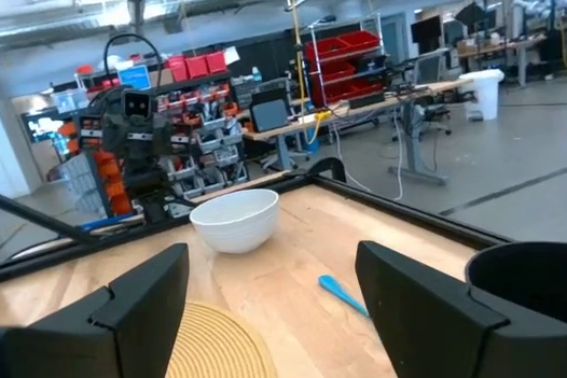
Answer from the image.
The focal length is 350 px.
Prompt: Is the white bowl at <247, 220> out of reach for the gripper fingertips if they can only go 60 cm in a straight line? (Y/N)
Response: N

Prompt: Are the robot's fingers to the right of the teal handle? (Y/N)
Response: N

Prompt: To bring the teal handle over to the white bowl at <247, 220>, does the robot need to move it down or up in the image?
Response: up

Prompt: Moving the gripper 55 cm ahead, are its fingertips left short of the teal handle? (Y/N)
Response: N

